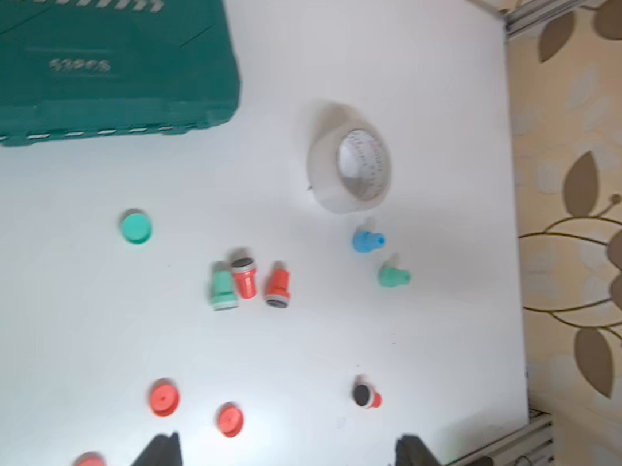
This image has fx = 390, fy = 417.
[request] Which one is more in the foreground, the blue stamp at x=365, y=241 or the spot at pixel x=123, y=399?
[reply] spot at pixel x=123, y=399
[request] Please report the distance between the lens and the spot at pixel x=592, y=42. Report lengths in cm.
[reply] 72.7
[request] Given 14cm, is the spot at pixel x=126, y=270 nearer the camera than that?
[reply] no
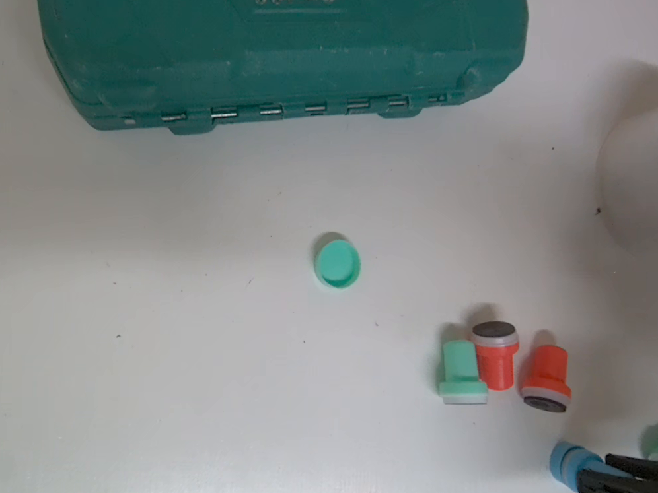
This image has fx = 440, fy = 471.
[request] Which one is more in the foreground, the spot at pixel x=341, y=37 or the spot at pixel x=520, y=234?
[reply] spot at pixel x=341, y=37
[request] Please report the distance between the lens and the blue stamp at x=567, y=464. Report lengths in cm.
[reply] 30.0
[request] Given 10cm, is the spot at pixel x=21, y=171 nearer the camera than that?
[reply] no
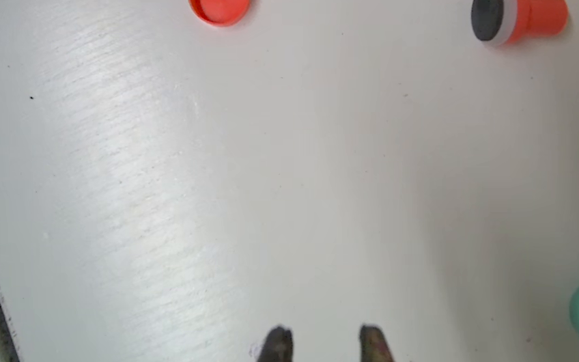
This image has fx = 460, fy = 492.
[request] Please report the distance between the lens and the spot at pixel x=437, y=222. Report lengths in cm.
[reply] 20.9
[request] Given 10cm, is the spot at pixel x=419, y=247 nearer the camera than that?
[reply] no
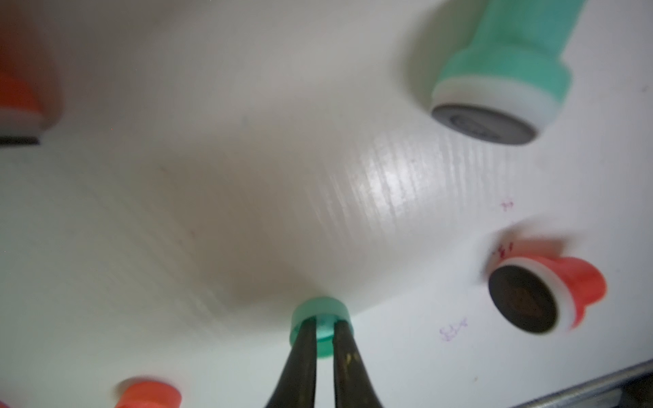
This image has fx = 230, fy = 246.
[request] Please report the distance between the lens and the small green cap at x=320, y=307. Report lengths in cm.
[reply] 9.1
[request] Given 4cm, is the table at x=212, y=194 nearer the camera than that?
[reply] no
